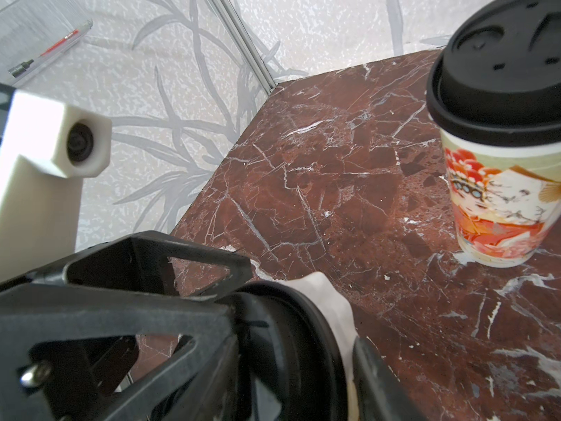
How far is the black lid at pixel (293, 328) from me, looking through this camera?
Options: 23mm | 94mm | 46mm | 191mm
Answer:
94mm
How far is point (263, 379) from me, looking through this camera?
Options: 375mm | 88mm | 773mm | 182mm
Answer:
88mm
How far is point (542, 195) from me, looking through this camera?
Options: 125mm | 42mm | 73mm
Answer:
125mm
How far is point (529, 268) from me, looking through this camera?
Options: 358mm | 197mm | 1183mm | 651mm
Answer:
197mm
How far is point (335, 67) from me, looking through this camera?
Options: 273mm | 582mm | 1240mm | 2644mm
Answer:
582mm
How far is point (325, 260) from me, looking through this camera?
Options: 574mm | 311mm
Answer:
311mm
